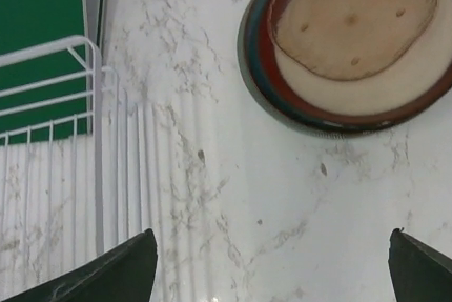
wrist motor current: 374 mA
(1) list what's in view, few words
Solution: white wire rack, round brown-rimmed dish, green panel, marbled surface, gripper fingers
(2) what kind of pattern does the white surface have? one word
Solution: marbled
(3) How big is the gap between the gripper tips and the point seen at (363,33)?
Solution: 300 millimetres
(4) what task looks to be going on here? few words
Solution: unclear, maybe moving dishware near a rack
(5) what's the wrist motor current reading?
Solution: The wrist motor current is 374 mA.
